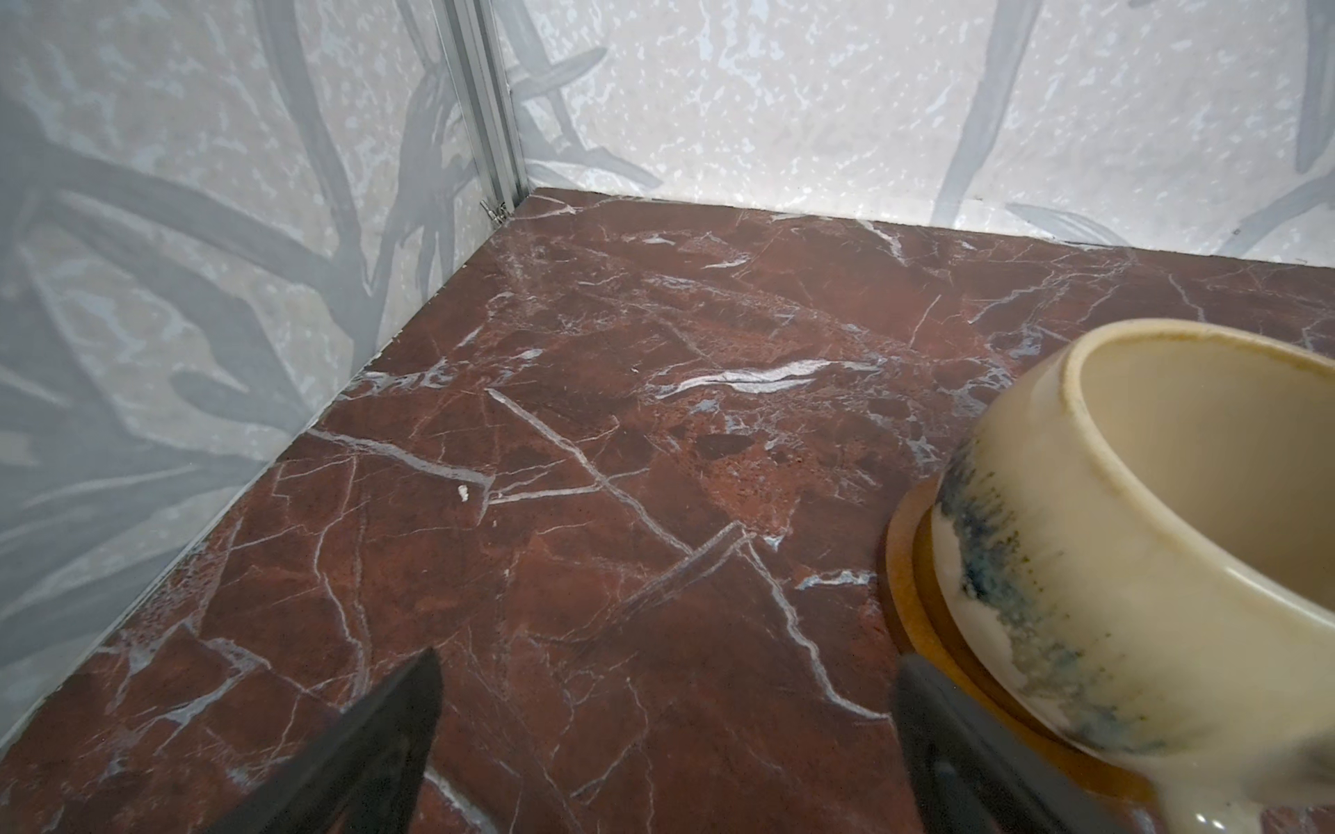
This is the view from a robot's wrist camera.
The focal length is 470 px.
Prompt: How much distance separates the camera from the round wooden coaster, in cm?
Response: 16.2 cm

